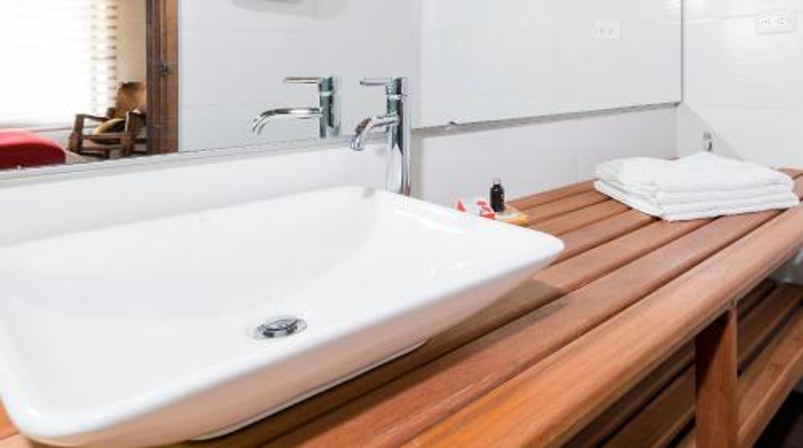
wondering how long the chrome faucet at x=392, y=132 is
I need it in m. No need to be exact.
Roughly 0.27 m.
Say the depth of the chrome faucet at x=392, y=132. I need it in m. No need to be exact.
Roughly 2.18 m.
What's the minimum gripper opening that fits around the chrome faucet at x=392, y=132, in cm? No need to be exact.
Roughly 14 cm.
